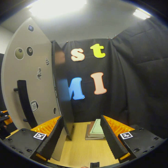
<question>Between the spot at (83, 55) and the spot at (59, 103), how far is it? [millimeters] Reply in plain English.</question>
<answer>Straight line: 813 mm.</answer>
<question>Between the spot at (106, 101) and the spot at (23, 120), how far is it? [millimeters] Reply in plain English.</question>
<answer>Straight line: 900 mm.</answer>
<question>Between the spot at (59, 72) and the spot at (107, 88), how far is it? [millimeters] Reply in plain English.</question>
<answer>Straight line: 650 mm.</answer>
